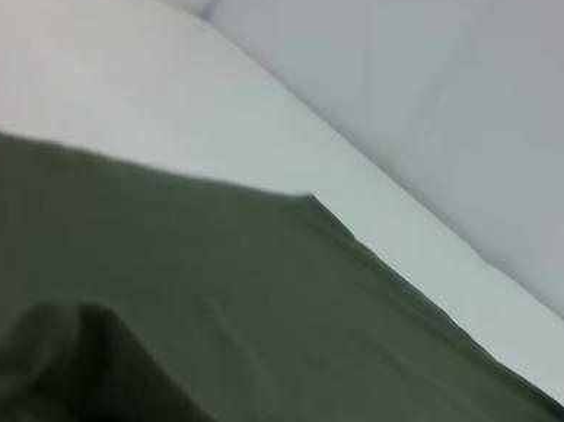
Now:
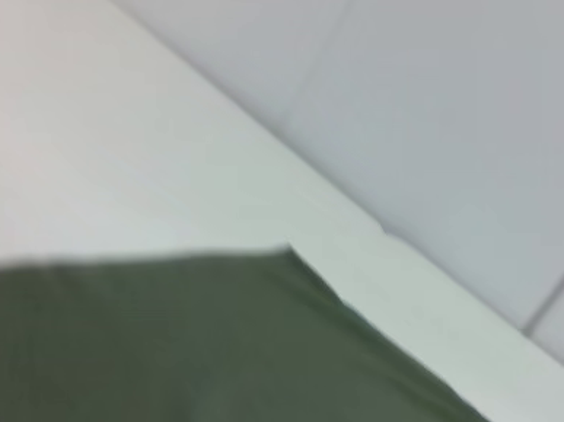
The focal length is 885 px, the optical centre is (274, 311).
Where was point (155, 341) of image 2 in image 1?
[247, 309]
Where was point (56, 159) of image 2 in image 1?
[166, 149]
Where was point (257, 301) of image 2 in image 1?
[348, 293]
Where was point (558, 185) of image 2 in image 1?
out of view
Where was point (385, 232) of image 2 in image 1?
[483, 260]
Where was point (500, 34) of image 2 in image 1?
out of view
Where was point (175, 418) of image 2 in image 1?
[261, 374]
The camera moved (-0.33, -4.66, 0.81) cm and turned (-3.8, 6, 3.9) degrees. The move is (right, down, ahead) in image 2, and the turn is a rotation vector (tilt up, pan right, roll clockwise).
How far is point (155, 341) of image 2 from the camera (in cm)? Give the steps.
Match in image 1: (247, 309)
Lens distortion: small
With the camera's turn undone = (247, 309) rotated by (3.8, -6, -3.9) degrees = (151, 255)
Disparity in y = 255 - 341 = -86 px
Pixels from centre = 255 - 311 = -56 px
Depth = (focal length × move down - pixels from centre × move ahead) / disparity = (885 × (-4.66) - (-56) × 0.81) / (-86) = (-4124.1 - (-45.36)) / (-86) = -4078.74 / (-86) = 47.4 cm
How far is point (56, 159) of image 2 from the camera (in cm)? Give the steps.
Match in image 1: (166, 149)
Lens distortion: small
With the camera's turn undone = (166, 149) rotated by (3.8, -6, -3.9) degrees = (55, 95)
Disparity in y = 95 - 159 = -64 px
Pixels from centre = 95 - 311 = -216 px
Depth = (focal length × move down - pixels from centre × move ahead) / disparity = (885 × (-4.66) - (-216) × 0.81) / (-64) = (-4124.1 - (-174.96)) / (-64) = -3949.14 / (-64) = 61.7 cm
